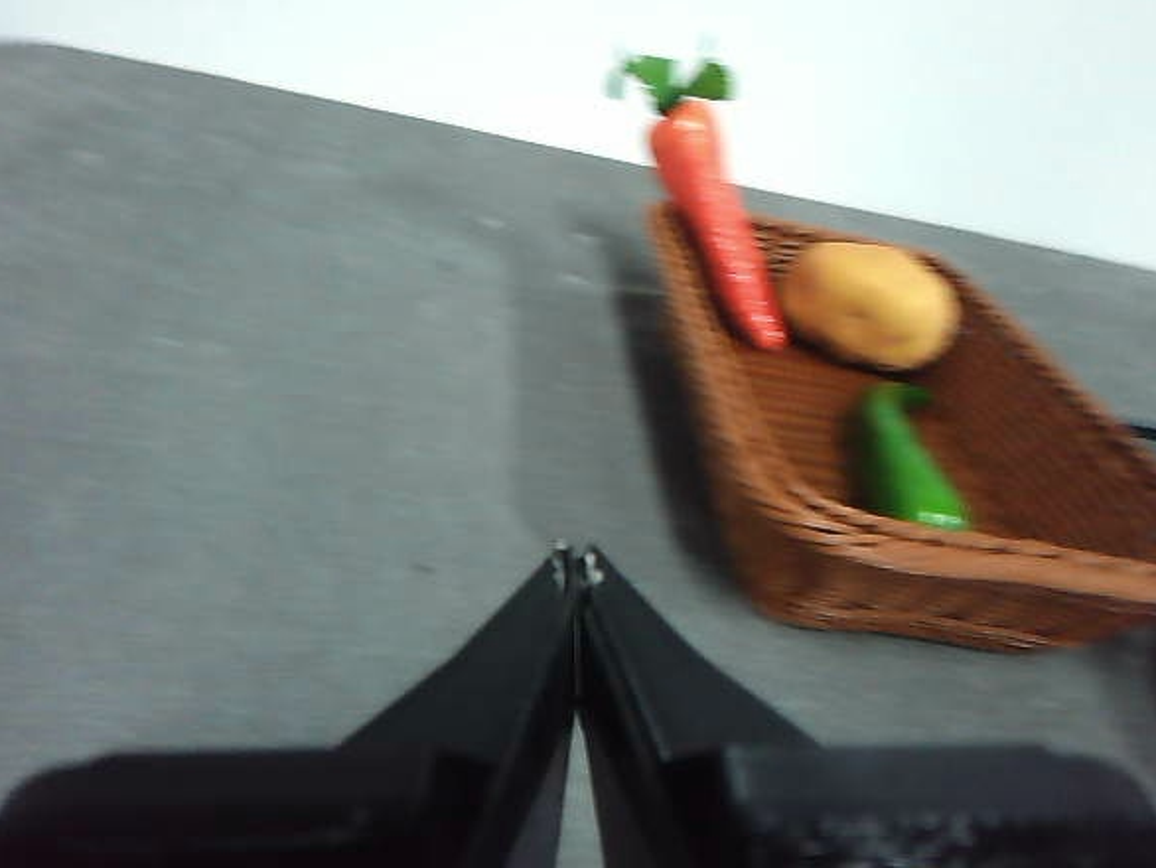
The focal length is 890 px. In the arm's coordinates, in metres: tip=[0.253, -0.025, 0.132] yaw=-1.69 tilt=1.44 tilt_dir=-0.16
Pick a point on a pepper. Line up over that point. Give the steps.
Pepper: pixel (902, 484)
Where the gripper would land: below the picture
Error right in the picture ≈ 0.151 m
Error up in the picture ≈ 0.186 m
Picture right, in the arm's axes = (cos(yaw), sin(yaw)) = (cos(-1.69), sin(-1.69)) = (-0.119, -0.993)
Picture up, in the arm's axes = (-sin(yaw), cos(yaw)) = (0.993, -0.119)
Move = error right × picture right + error up × picture up = 0.151 × (-0.119, -0.993) + 0.186 × (0.993, -0.119) = (0.167, -0.172) m
Goal = tip + move = (0.253, -0.025) + (0.167, -0.172) = (0.420, -0.197) m
Distance to move = √(0.167² + (-0.172)²) = 0.240 m
Lined up to begin with (within 0.02 m)? 0.240 ≥ 0.02, so no
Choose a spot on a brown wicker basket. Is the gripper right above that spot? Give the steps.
Brown wicker basket: pixel (1078, 553)
Where the gripper would land: below the picture
Error right in the picture ≈ 0.178 m
Error up in the picture ≈ 0.123 m
Picture right, in the arm's axes = (cos(yaw), sin(yaw)) = (cos(-1.69), sin(-1.69)) = (-0.119, -0.993)
Picture up, in the arm's axes = (-sin(yaw), cos(yaw)) = (0.993, -0.119)
Move = error right × picture right + error up × picture up = 0.178 × (-0.119, -0.993) + 0.123 × (0.993, -0.119) = (0.101, -0.191) m
Goal = tip + move = (0.253, -0.025) + (0.101, -0.191) = (0.354, -0.216) m
Distance to move = √(0.101² + (-0.191)²) = 0.216 m
Lined up (within 0.02 m)? 0.216 ≥ 0.02, so no
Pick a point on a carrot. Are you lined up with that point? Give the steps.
Carrot: pixel (683, 137)
Where the gripper would land: below the picture
Error right in the picture ≈ 0.059 m
Error up in the picture ≈ 0.367 m
Picture right, in the arm's axes = (cos(yaw), sin(yaw)) = (cos(-1.69), sin(-1.69)) = (-0.119, -0.993)
Picture up, in the arm's axes = (-sin(yaw), cos(yaw)) = (0.993, -0.119)
Move = error right × picture right + error up × picture up = 0.059 × (-0.119, -0.993) + 0.367 × (0.993, -0.119) = (0.357, -0.102) m
Goal = tip + move = (0.253, -0.025) + (0.357, -0.102) = (0.610, -0.127) m
Distance to move = √(0.357² + (-0.102)²) = 0.371 m
Lined up (within 0.02 m)? 0.371 ≥ 0.02, so no
